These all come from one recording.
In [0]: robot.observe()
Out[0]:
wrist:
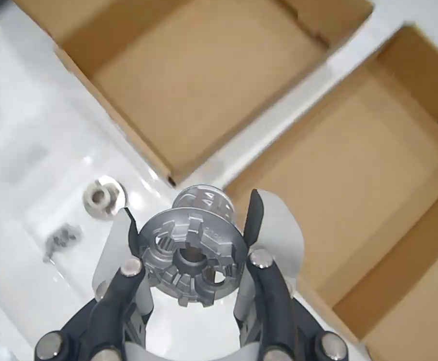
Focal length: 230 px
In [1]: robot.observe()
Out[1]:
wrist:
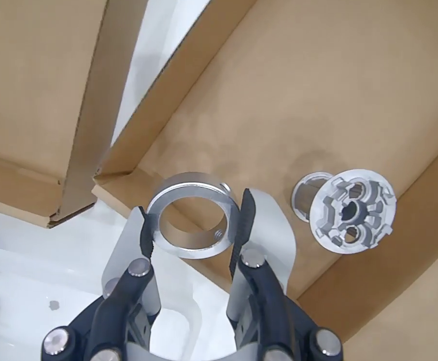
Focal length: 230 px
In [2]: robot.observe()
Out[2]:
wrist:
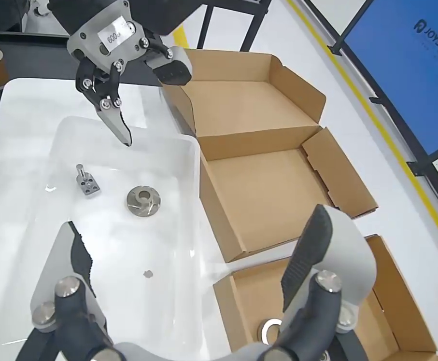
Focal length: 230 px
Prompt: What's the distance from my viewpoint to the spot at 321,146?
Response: 0.534 metres.

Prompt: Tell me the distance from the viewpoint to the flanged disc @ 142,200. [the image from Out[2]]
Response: 0.365 metres.

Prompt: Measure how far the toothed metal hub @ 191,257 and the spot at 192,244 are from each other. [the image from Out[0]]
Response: 0.012 metres.

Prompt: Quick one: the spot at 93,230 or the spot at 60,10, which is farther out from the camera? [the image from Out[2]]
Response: The spot at 93,230.

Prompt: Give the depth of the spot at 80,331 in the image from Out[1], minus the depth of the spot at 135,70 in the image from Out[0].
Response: -0.252 metres.

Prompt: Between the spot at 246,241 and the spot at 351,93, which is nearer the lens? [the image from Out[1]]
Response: The spot at 246,241.

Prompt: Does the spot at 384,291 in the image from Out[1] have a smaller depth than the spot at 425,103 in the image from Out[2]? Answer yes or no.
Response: Yes.

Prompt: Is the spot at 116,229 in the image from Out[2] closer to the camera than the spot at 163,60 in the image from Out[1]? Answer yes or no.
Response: No.

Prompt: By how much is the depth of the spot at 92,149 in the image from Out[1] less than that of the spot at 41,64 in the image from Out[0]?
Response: 0.163 metres.

